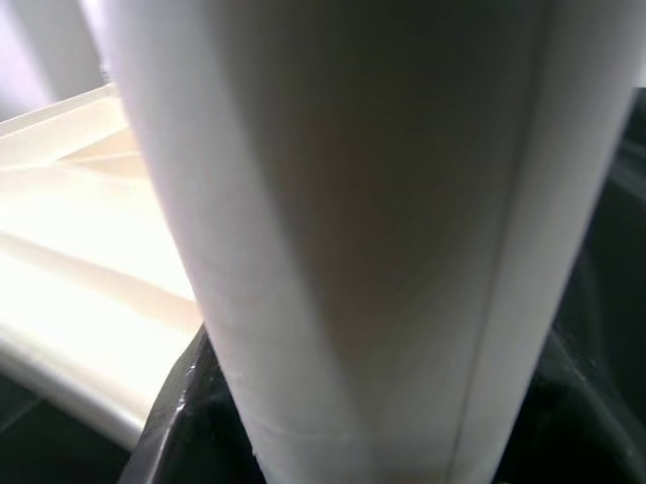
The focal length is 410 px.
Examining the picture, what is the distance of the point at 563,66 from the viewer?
0.238ft

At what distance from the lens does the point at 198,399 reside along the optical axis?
0.06 metres

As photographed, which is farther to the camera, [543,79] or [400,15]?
[543,79]

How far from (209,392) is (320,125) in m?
0.04

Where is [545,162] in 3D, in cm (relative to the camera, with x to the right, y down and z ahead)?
(5.2, -1.7, 9.6)

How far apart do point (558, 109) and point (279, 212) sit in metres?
0.07

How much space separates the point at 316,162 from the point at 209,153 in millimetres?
17

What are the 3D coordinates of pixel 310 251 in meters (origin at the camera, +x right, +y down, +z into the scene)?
(-0.002, 0.002, 0.054)

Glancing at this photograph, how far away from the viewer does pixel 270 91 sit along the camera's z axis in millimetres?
48

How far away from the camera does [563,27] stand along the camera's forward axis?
0.07 m

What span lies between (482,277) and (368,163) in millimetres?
29

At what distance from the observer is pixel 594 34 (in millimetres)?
82

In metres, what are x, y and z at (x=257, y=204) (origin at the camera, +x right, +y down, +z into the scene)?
(-0.009, -0.004, 0.055)

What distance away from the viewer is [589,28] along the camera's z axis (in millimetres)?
78

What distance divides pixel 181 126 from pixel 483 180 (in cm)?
4.3

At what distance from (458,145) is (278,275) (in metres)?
0.03

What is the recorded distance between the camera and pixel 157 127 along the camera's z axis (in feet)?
0.20

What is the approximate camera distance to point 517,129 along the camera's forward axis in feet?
0.20

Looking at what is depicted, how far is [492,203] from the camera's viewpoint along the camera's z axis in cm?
6.1

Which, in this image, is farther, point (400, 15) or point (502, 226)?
point (502, 226)
